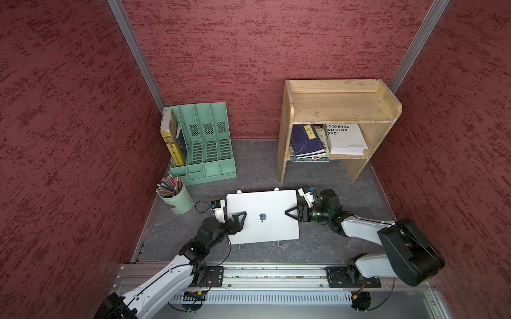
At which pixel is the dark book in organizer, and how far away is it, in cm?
(180, 138), 101.5 cm
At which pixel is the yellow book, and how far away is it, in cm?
(166, 125), 91.3 cm
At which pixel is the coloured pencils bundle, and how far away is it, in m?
(169, 186), 0.865 m
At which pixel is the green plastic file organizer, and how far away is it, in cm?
(204, 130), 116.5 cm
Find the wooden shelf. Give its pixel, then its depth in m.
(375, 107), 0.758 m
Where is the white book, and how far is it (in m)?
(344, 138), 0.894 m
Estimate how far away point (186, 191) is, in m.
0.91
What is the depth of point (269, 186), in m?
1.02
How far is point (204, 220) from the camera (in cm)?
66.0
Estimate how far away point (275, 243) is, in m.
0.83
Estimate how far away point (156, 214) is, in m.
0.93
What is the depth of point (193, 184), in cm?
100.8
